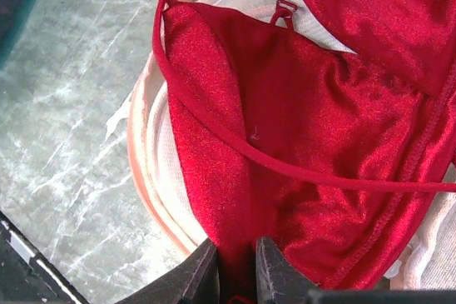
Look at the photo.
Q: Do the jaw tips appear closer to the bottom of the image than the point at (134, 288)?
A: No.
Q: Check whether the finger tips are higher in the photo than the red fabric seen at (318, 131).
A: No.
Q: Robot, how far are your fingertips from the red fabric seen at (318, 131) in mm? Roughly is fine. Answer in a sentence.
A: The Euclidean distance from the gripper fingertips to the red fabric seen at (318, 131) is 70 mm.
